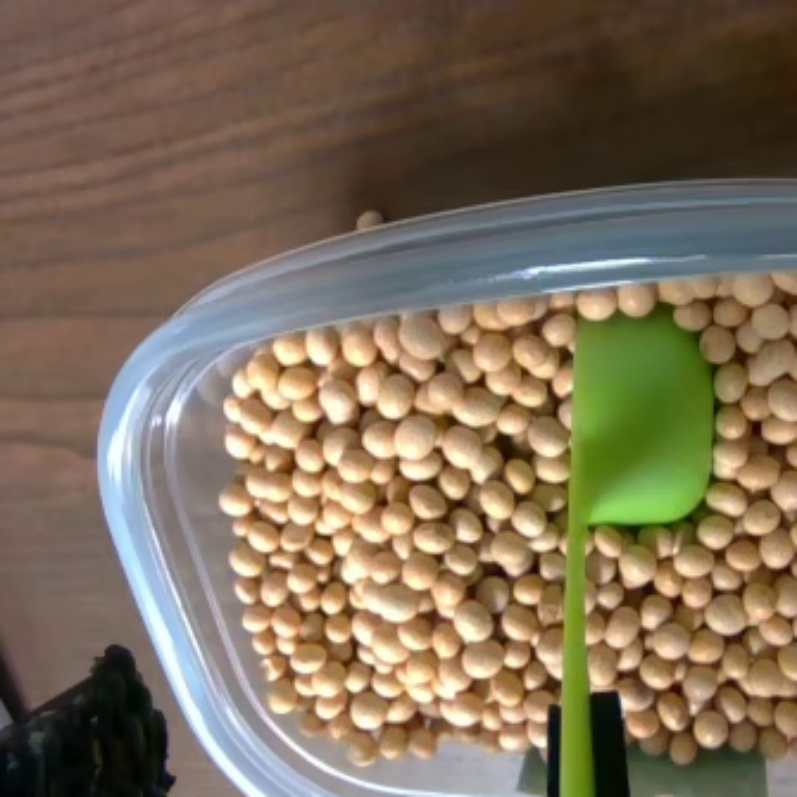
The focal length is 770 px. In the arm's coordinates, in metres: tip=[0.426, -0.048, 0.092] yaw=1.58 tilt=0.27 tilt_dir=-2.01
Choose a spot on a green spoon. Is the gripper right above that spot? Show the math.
Green spoon: at (641, 472)
Where the gripper would land: (583, 531)
Offset right in the picture ≈ 0.010 m
Offset up in the picture ≈ 0.014 m
Picture right, in the arm's axes = (cos(yaw), sin(yaw)) = (cos(1.58), sin(1.58)) = (-0.009, 1.000)
Picture up, in the arm's axes = (-sin(yaw), cos(yaw)) = (-1.000, -0.009)
Move = offset right · picture right + offset up · picture up = 0.010 · (-0.009, 1.000) + 0.014 · (-1.000, -0.009) = (-0.014, 0.010) m
Target = tip + move = (0.426, -0.048) + (-0.014, 0.010) = (0.412, -0.038) m
Distance to move = √((-0.014)² + 0.010²) = 0.017 m
Lined up (within 0.02 m)? 0.017 < 0.02, so yes
